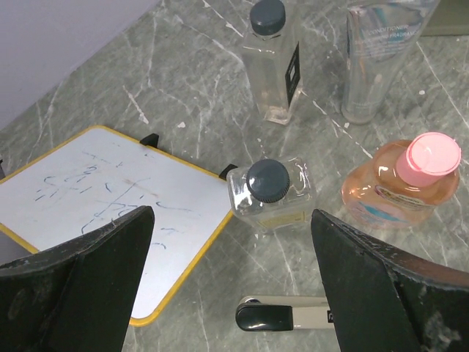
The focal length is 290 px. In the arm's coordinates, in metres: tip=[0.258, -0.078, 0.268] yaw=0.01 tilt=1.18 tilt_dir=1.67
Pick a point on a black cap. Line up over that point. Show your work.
Black cap: at (267, 181)
Where the gripper would land: (280, 247)
Error right in the image ~ 0.008 m, after correcting for the viewing angle (in raw pixels, the point is left of the landing spot)
Error up in the image ~ 0.041 m
Image right, in the arm's axes = (cos(yaw), sin(yaw)) = (cos(0.01), sin(0.01)) = (1.000, 0.010)
Image up, in the arm's axes = (-sin(yaw), cos(yaw)) = (-0.010, 1.000)
Move = error right * image right + error up * image up = 0.008 * (1.000, 0.010) + 0.041 * (-0.010, 1.000) = (0.008, 0.041) m
New position = tip + move = (0.258, -0.078) + (0.008, 0.041) = (0.266, -0.037) m
Length of the move = sqrt(0.008**2 + 0.041**2) = 0.042 m
Lined up already (within 0.02 m)? 0.042 >= 0.02, so no
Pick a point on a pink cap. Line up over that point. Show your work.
Pink cap: at (432, 157)
Where the gripper would land: (280, 247)
Error right in the image ~ 0.120 m
Error up in the image ~ 0.043 m
Image right, in the arm's axes = (cos(yaw), sin(yaw)) = (cos(0.01), sin(0.01)) = (1.000, 0.010)
Image up, in the arm's axes = (-sin(yaw), cos(yaw)) = (-0.010, 1.000)
Move = error right * image right + error up * image up = 0.120 * (1.000, 0.010) + 0.043 * (-0.010, 1.000) = (0.120, 0.044) m
New position = tip + move = (0.258, -0.078) + (0.120, 0.044) = (0.378, -0.034) m
Length of the move = sqrt(0.120**2 + 0.044**2) = 0.128 m
Lined up already (within 0.02 m)? 0.128 >= 0.02, so no
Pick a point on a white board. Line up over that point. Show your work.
White board: at (103, 175)
Where the gripper would land: (280, 247)
Error right in the image ~ -0.235 m
Error up in the image ~ 0.097 m
Image right, in the arm's axes = (cos(yaw), sin(yaw)) = (cos(0.01), sin(0.01)) = (1.000, 0.010)
Image up, in the arm's axes = (-sin(yaw), cos(yaw)) = (-0.010, 1.000)
Move = error right * image right + error up * image up = -0.235 * (1.000, 0.010) + 0.097 * (-0.010, 1.000) = (-0.236, 0.095) m
New position = tip + move = (0.258, -0.078) + (-0.236, 0.095) = (0.022, 0.017) m
Length of the move = sqrt((-0.236)**2 + 0.095**2) = 0.254 m
Lined up already (within 0.02 m)? 0.254 >= 0.02, so no
